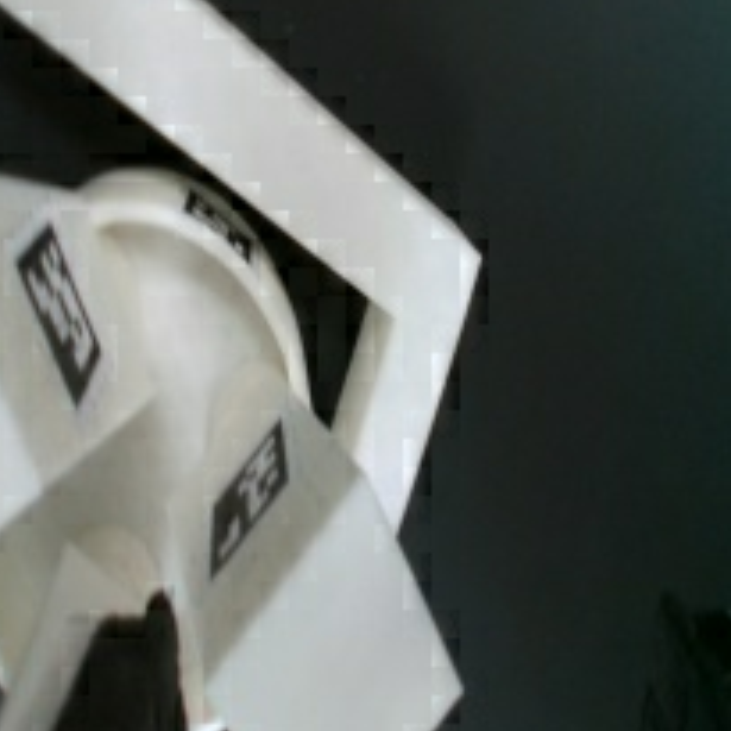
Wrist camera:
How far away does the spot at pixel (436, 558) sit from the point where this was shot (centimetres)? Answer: 21.6 centimetres
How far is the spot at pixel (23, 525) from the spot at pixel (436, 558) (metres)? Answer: 0.139 metres
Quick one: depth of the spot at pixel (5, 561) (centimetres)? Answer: 17.2 centimetres
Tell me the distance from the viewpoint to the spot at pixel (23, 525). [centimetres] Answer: 17.6 centimetres
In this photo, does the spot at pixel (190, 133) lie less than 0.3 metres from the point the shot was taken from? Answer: Yep
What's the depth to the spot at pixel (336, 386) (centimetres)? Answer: 19.5 centimetres
